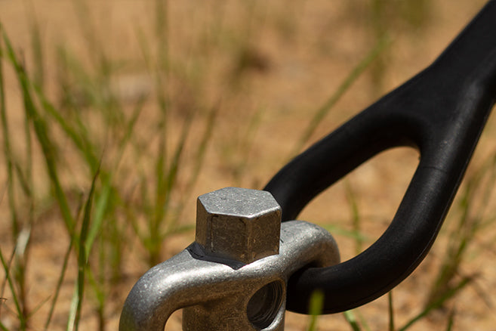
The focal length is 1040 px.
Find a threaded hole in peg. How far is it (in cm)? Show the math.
Location: (265, 305)
Endpoints: (254, 326), (278, 281)
Apparent span = √((278 − 254)² + (326 − 281)²) = 51 px
Actual span ≈ 1.2 cm
Distance = focal length × actual span ÷ apparent span = 1040 × 1.2 ÷ 51 = 24.5 cm
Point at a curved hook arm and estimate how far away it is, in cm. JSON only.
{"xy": [209, 287], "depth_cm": 23.0}
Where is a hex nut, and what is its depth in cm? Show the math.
Location: (238, 224)
Endpoints: (195, 218), (280, 230)
Apparent span = √((280 − 195)² + (230 − 218)²) = 86 px
Actual span ≈ 1.9 cm
Distance = focal length × actual span ÷ apparent span = 1040 × 1.9 ÷ 86 = 23.0 cm
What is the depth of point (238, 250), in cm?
23.5
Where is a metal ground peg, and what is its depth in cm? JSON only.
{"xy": [225, 289], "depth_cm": 23.2}
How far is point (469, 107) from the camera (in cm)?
28.1
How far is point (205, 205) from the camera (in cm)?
23.9
